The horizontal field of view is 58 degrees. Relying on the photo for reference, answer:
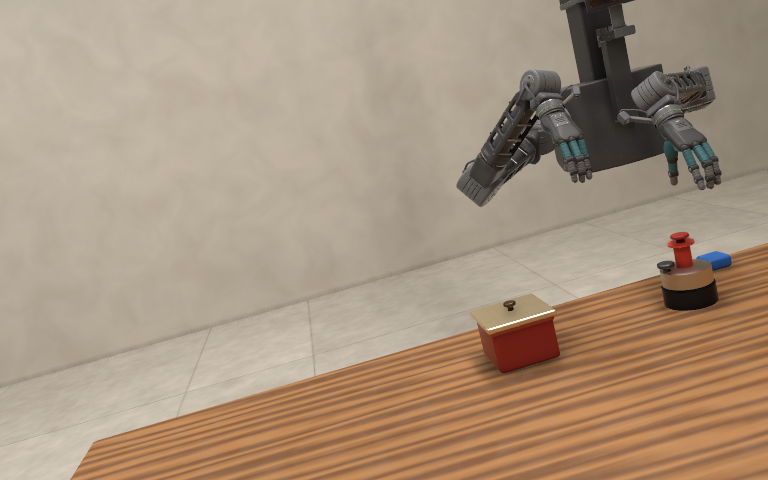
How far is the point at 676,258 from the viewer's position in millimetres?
1496

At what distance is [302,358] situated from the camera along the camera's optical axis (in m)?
4.304

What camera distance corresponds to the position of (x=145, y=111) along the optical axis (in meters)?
5.277

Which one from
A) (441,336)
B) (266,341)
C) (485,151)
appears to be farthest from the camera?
(266,341)

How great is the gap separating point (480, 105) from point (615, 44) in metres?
3.660

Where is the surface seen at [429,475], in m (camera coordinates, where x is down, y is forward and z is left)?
(0.373, 1.102, -0.072)

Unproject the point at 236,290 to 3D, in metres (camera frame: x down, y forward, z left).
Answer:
(0.405, 5.585, 1.184)

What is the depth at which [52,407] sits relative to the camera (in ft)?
15.192

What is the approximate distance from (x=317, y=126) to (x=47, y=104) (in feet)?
6.581

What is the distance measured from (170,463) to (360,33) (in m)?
4.504

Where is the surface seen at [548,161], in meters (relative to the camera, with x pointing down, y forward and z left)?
(-0.650, 5.758, -1.361)

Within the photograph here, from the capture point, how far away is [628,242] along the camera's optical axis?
4948 millimetres

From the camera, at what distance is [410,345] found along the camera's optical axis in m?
4.041

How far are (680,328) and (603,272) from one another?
3.146 metres

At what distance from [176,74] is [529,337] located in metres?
4.534

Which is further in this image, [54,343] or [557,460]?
[54,343]

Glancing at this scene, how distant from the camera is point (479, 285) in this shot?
485.4cm

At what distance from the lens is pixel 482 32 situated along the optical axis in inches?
217.23

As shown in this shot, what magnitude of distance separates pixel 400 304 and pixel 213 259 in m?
1.625

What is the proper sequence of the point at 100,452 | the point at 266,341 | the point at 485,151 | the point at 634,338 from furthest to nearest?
the point at 266,341 > the point at 485,151 > the point at 100,452 > the point at 634,338

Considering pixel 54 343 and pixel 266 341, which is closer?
pixel 266 341

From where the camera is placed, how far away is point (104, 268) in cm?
542.1

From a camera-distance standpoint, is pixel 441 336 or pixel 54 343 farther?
pixel 54 343
